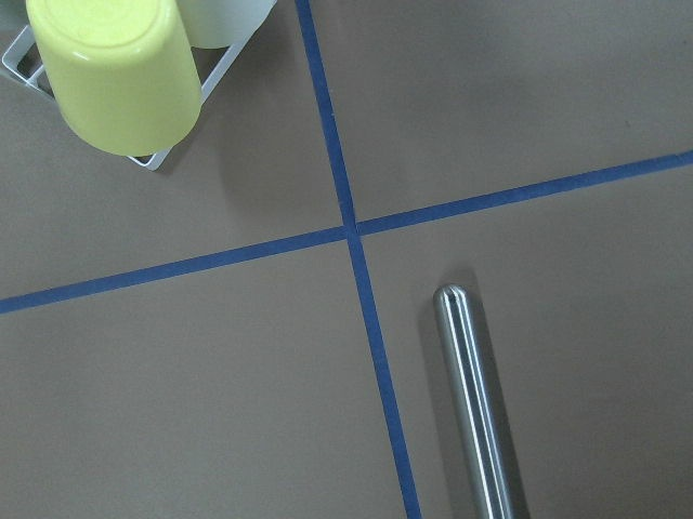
**Question:** What's the camera depth reading for the surface at 633,318? (in mm) A rough figure will do. Use a full sentence.
**Answer:** Along the camera's viewing axis, the surface at 633,318 is 347 millimetres out.

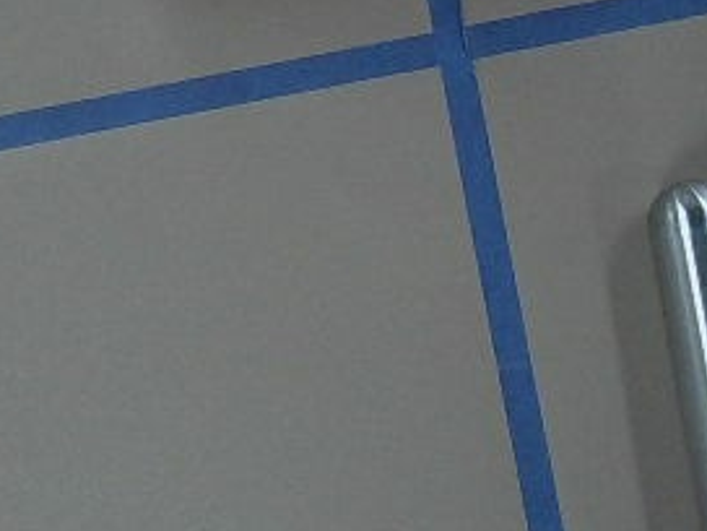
**Question:** What's the camera depth reading for the surface at 209,95? (in mm) A rough figure will do. Use a full sentence.
**Answer:** Along the camera's viewing axis, the surface at 209,95 is 346 millimetres out.

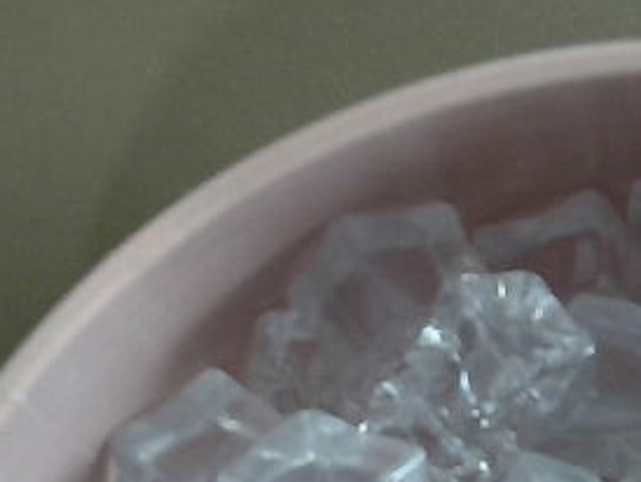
**Question:** What's the camera depth reading for the surface at 284,258? (in mm) A rough figure will do. Use a full sentence.
**Answer:** Along the camera's viewing axis, the surface at 284,258 is 169 millimetres out.

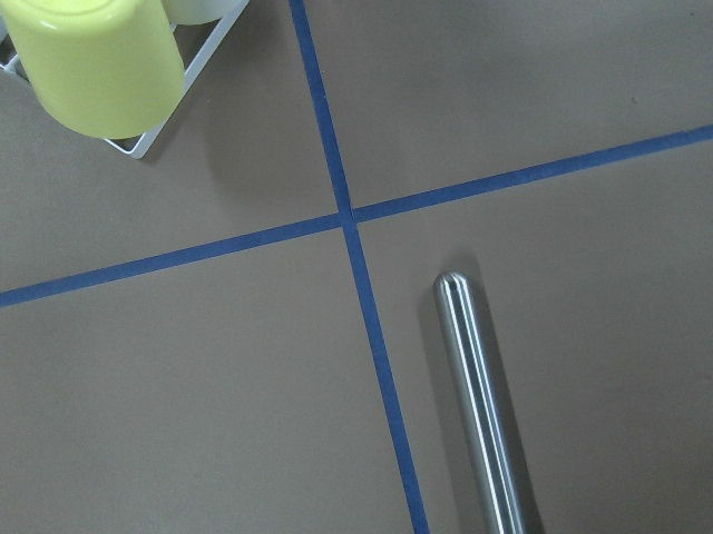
**Question:** What's the camera depth reading for the surface at 54,209? (in mm) A rough figure will do. Use a full sentence.
**Answer:** Along the camera's viewing axis, the surface at 54,209 is 351 millimetres out.

